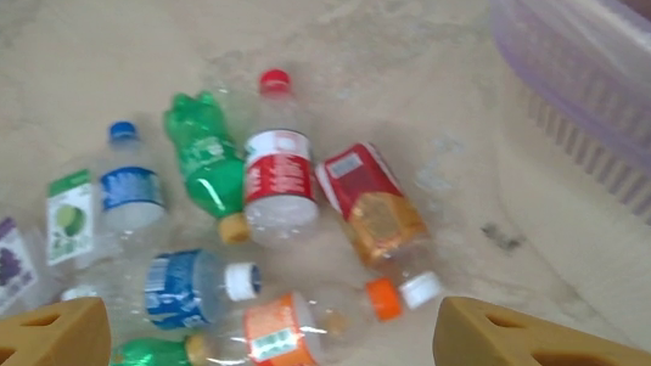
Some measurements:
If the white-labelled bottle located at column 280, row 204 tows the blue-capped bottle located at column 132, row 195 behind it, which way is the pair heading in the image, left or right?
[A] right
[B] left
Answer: A
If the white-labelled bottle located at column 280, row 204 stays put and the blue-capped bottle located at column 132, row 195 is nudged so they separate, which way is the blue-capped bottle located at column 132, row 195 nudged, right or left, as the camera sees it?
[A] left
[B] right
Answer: A
